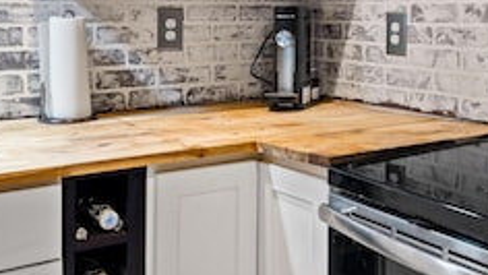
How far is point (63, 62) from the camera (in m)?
2.023
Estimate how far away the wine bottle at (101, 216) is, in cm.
159.1
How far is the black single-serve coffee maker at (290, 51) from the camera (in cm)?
236.5
